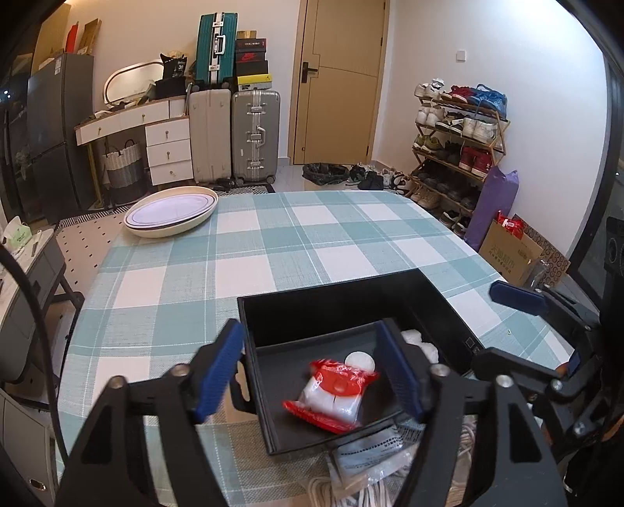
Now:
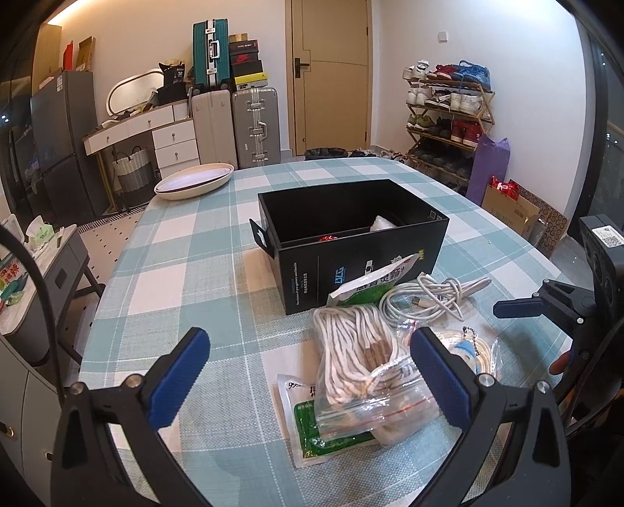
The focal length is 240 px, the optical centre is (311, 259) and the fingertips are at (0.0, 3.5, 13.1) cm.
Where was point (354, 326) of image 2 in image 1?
[356, 502]
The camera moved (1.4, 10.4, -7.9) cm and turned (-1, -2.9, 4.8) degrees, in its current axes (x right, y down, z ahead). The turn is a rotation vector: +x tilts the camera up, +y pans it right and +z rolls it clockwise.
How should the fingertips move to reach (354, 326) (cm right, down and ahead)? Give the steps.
In image 1: (356, 502)
Lens distortion: too large to triangulate
Estimated depth ≈ 16.2 cm
Right of the camera ≈ 3.1 cm
Down from the camera ≈ 4.7 cm
From the fingertips = (right, down, depth) - fingertips = (3.1, 4.7, 16.2) - (0.0, 3.5, 13.1) = (3.1, 1.2, 3.1) cm
Between the fingers? no
